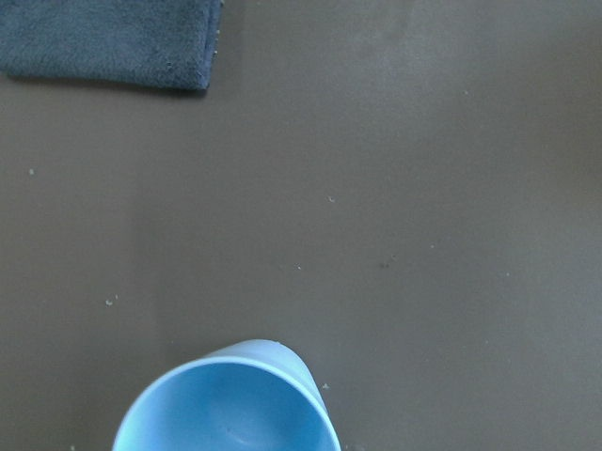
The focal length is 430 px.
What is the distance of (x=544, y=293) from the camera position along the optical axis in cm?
22.3

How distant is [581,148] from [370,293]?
0.443 ft

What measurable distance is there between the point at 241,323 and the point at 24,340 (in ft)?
0.385

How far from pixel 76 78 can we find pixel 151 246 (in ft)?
0.344

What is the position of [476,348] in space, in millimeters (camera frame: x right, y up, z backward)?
(89, -64, -223)

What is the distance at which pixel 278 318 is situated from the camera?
22.8 centimetres

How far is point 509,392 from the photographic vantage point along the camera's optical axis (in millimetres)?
220

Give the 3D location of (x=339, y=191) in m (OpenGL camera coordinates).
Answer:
(0.020, 0.018, -0.232)

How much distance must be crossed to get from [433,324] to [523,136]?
11.0 cm

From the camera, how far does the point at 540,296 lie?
0.223 m

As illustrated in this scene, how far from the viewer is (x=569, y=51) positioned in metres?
0.233

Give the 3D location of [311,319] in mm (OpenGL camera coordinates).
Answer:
(5, -50, -227)

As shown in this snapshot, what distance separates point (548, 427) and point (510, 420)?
19mm

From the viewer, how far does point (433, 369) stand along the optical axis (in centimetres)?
22.3

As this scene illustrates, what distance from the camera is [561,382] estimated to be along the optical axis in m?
0.220

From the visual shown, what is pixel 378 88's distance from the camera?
0.772 ft

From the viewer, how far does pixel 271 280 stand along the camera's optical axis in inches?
9.05

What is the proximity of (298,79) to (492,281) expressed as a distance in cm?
14.9
